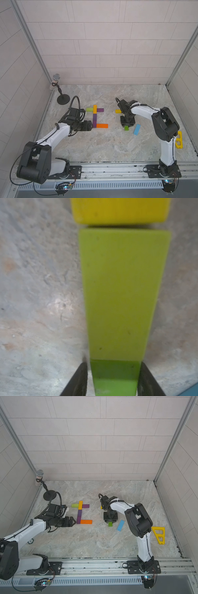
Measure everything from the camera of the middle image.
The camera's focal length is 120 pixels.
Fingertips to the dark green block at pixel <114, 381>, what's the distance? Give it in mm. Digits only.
16
